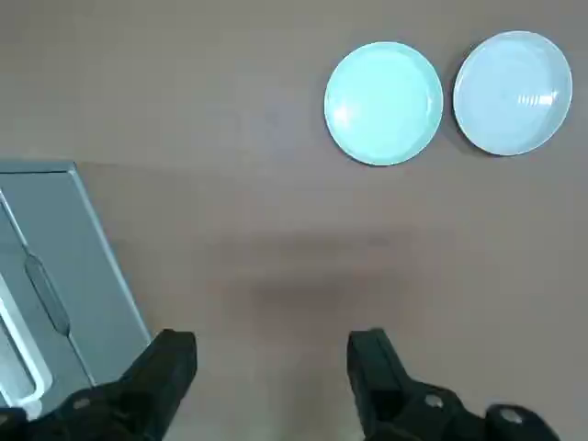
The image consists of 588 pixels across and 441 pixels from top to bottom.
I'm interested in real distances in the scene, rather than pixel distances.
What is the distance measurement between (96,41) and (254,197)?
0.338 m

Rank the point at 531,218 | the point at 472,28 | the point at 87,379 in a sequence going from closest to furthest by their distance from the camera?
the point at 87,379 < the point at 472,28 < the point at 531,218

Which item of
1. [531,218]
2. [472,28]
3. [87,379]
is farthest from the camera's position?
[531,218]

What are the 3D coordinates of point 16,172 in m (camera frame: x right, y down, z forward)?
(-0.352, -0.065, 0.442)

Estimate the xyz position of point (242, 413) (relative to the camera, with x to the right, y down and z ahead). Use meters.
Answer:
(-0.099, 0.343, 0.638)

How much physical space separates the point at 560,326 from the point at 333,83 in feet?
1.904

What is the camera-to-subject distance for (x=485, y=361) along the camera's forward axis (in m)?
0.634

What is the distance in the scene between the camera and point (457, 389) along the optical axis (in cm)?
64.1

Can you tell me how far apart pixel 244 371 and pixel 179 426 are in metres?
0.163

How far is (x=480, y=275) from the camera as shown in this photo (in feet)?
1.994

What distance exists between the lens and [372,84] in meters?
0.557

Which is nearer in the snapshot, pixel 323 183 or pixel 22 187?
pixel 22 187

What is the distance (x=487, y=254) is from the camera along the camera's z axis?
0.603m

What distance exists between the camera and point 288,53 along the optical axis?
1.794 ft

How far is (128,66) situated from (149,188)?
190 millimetres

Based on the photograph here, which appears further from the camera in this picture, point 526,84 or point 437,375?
point 437,375

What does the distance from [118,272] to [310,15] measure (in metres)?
0.508

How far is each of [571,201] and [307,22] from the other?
0.523 m

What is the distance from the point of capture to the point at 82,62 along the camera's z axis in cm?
54.2

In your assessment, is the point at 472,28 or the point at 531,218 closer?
the point at 472,28

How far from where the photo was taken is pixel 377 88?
0.558m

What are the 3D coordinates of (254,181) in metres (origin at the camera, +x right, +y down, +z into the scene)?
(-0.068, -0.069, 0.574)

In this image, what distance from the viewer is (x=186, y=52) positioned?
54.3cm
